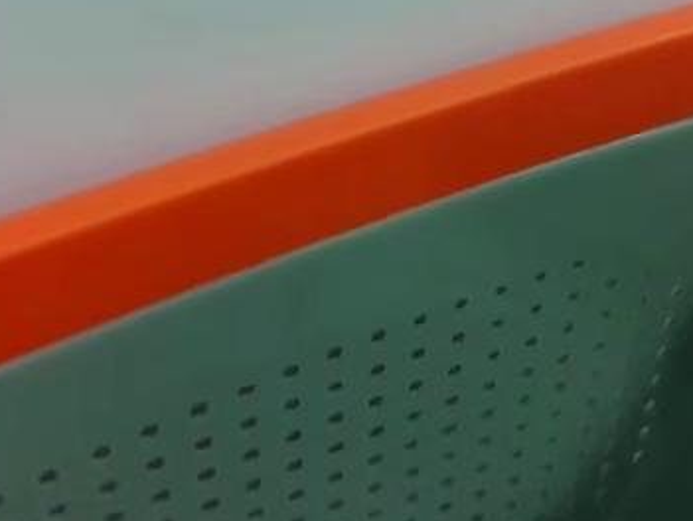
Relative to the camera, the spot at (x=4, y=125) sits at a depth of 19.6 cm.
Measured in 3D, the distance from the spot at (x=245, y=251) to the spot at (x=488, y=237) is 5.7 cm.
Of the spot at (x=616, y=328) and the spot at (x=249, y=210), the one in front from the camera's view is the spot at (x=249, y=210).
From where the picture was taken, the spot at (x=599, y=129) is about 24.3 cm away.
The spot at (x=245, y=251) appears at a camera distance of 21.6 cm.
